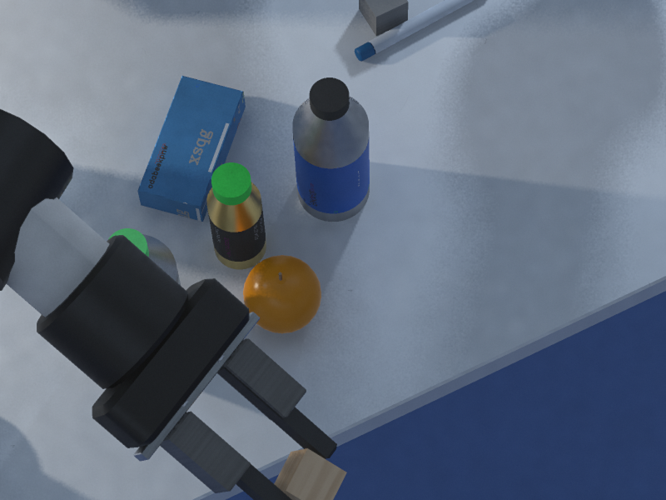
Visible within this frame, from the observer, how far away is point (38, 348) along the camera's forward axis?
1.646 meters

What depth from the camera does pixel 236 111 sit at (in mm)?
1704

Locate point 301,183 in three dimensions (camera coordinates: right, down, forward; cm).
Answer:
(-2.5, -5.3, 165.6)

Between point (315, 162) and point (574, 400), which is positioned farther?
point (574, 400)

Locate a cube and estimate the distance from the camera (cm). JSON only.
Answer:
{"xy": [309, 477], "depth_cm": 120.3}

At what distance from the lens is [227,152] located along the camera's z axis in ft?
5.620

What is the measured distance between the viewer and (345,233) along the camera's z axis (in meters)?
1.684

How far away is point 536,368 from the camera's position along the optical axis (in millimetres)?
2301

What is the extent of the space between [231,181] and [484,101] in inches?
10.48

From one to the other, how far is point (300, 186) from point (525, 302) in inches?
7.97

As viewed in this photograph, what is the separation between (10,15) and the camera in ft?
5.838

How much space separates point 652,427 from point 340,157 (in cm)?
80.3

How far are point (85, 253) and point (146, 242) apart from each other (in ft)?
1.172

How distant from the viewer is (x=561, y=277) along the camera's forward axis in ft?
5.457

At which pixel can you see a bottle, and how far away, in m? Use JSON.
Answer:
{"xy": [331, 152], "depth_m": 1.588}

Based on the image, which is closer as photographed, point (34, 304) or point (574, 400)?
point (34, 304)

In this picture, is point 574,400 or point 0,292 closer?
point 0,292

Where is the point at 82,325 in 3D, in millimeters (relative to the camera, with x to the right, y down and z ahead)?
(-139, 42, 1154)

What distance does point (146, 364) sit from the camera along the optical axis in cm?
117.1
